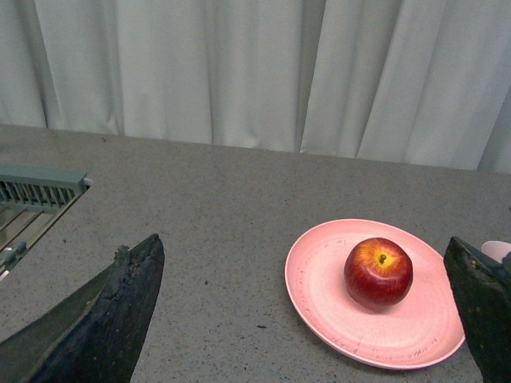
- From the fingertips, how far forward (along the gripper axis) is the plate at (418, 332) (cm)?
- ~17.4cm.
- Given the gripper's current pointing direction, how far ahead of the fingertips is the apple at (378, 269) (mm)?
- ~203mm.
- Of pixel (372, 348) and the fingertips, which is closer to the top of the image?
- The fingertips.
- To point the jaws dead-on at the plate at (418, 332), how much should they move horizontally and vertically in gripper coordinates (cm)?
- Right 16.3cm / down 27.8cm.
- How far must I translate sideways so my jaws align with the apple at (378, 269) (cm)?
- Right 11.3cm.
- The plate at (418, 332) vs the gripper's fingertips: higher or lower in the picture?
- Lower.
